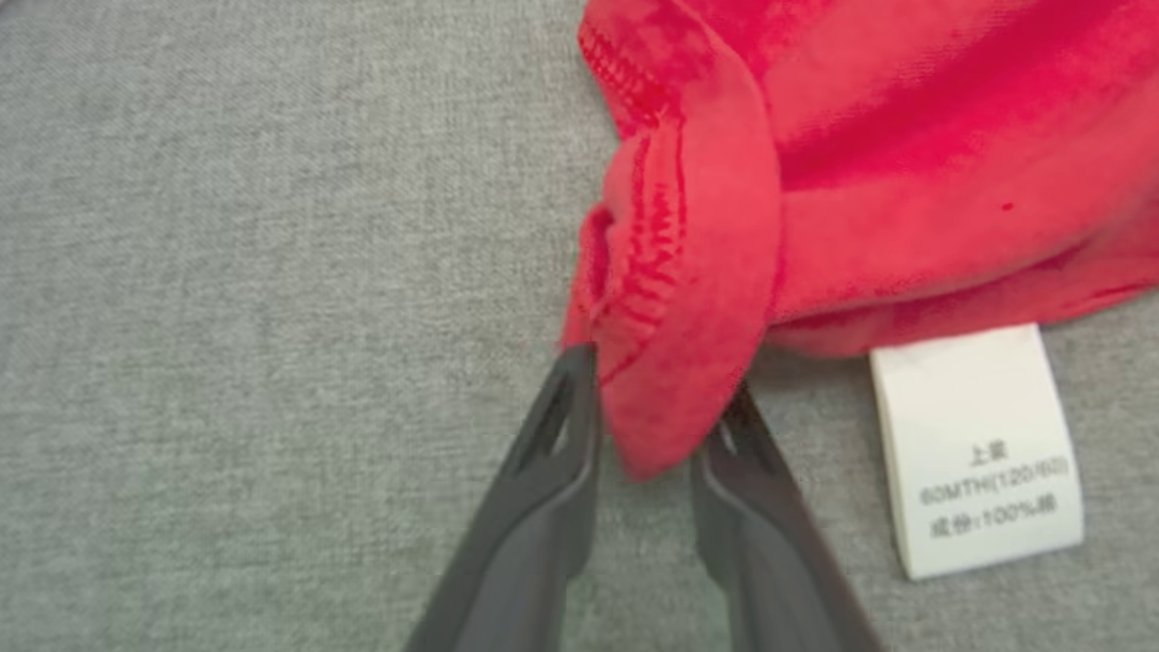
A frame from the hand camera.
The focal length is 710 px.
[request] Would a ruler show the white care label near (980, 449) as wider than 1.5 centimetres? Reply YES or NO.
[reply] YES
